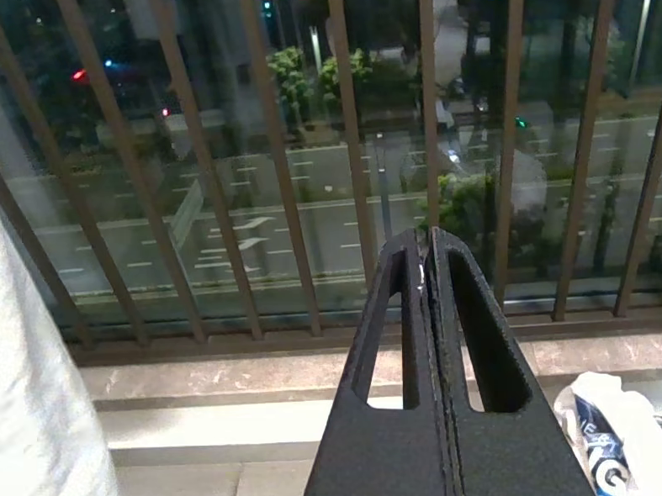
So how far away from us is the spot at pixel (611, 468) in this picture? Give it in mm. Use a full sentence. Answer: The camera is separated from the spot at pixel (611, 468) by 731 mm.
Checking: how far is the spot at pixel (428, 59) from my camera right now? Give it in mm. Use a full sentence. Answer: The distance from the camera to the spot at pixel (428, 59) is 832 mm.
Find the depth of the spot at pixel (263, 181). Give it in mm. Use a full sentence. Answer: From the lens, the spot at pixel (263, 181) is about 979 mm away.
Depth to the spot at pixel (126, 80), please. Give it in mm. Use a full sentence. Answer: The range from the camera to the spot at pixel (126, 80) is 884 mm.
